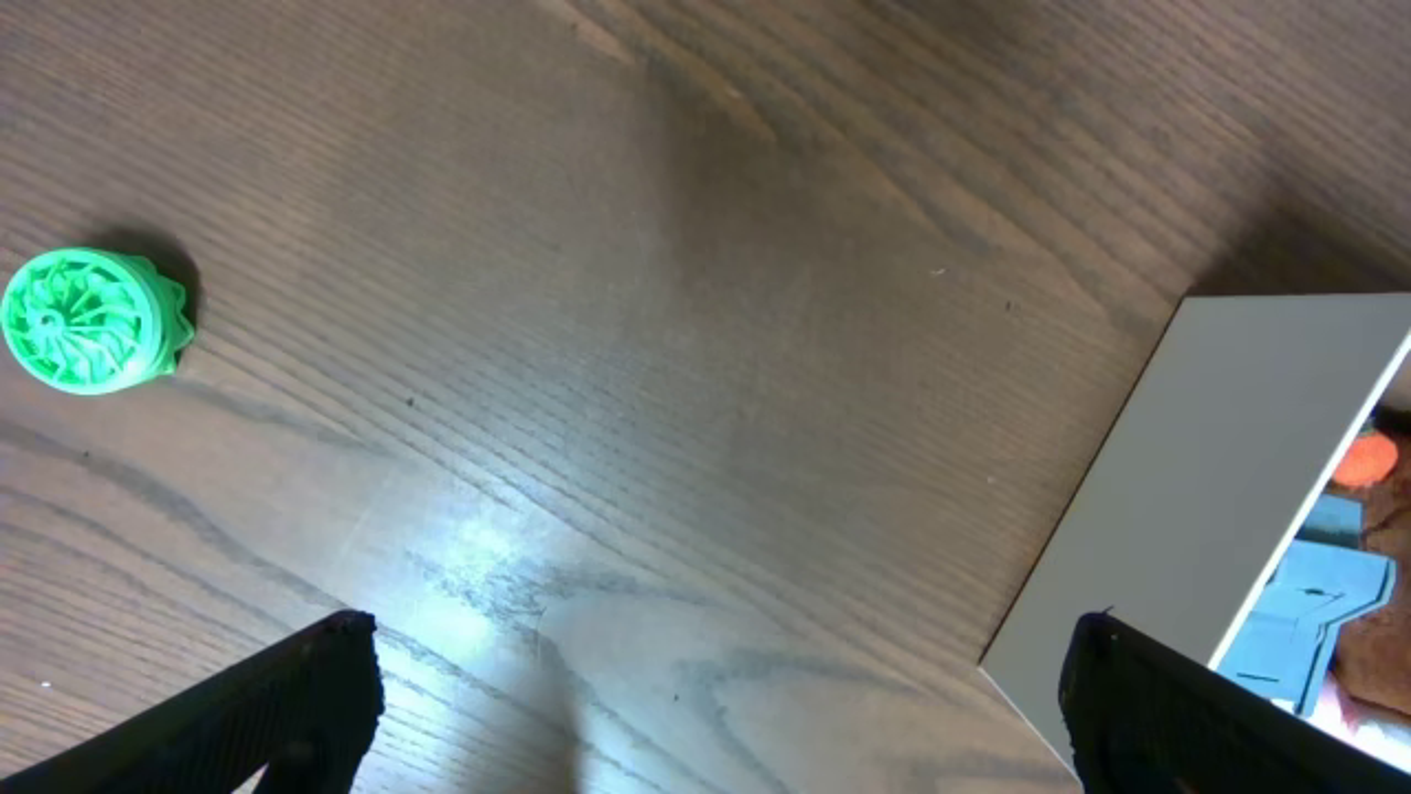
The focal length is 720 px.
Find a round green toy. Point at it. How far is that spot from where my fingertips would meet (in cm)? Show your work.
Where the fingertips would meet: at (703, 652), depth ≈ 9.5 cm
Round green toy: at (100, 329), depth ≈ 25.0 cm
Forward = object depth - fingertip depth = 25.0 - 9.5 = 15.5 cm
Right of the fingertips ≈ -21.5 cm
Down from the fingertips ≈ -5.8 cm
Straight-line distance = √(forward² + right² + down²) = √(15.5² + (-21.5)² + (-5.8)²) = 27.1 cm
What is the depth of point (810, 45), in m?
0.281
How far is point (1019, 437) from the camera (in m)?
0.309
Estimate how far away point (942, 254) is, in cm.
29.6
